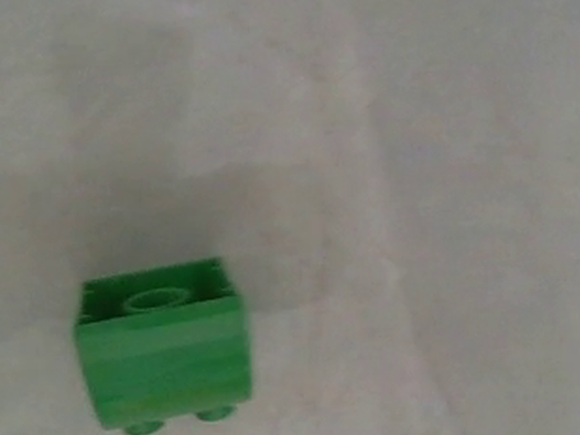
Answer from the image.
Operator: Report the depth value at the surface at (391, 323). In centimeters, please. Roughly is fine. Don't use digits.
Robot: Eighteen centimetres.
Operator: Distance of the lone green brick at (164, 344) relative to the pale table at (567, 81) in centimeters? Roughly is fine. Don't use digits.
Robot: Eleven centimetres.
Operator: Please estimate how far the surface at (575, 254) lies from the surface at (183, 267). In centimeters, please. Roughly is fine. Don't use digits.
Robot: Ten centimetres.
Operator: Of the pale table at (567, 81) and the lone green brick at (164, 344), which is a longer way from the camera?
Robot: The pale table.
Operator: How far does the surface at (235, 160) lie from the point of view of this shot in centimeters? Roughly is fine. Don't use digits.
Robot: Sixteen centimetres.
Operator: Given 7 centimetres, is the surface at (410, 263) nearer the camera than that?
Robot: No.
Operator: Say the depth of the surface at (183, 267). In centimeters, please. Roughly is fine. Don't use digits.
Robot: Sixteen centimetres.
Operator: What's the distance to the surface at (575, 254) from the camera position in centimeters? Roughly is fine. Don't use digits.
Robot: Eighteen centimetres.
